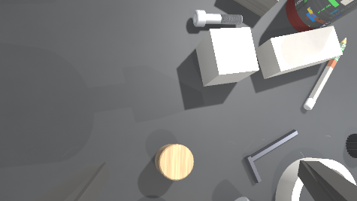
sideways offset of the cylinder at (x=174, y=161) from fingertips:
left by 2.3 centimeters
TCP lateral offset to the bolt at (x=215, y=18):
right by 1.3 centimeters
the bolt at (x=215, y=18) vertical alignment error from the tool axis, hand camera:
up by 8.5 centimeters
